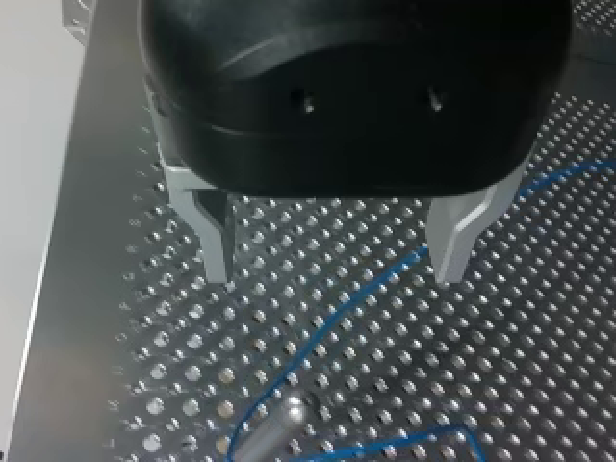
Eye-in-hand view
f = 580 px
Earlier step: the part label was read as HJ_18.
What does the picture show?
A black gripper with two grey fingers is above a metal plate full of holes, with a blue line running across it and a rounded metal piece near the bottom.
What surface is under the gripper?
A perforated metal plate
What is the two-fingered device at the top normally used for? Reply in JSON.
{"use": "gripping and holding objects"}
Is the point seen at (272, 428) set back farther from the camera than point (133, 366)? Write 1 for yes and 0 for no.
0
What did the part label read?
The part label read HJ_18.
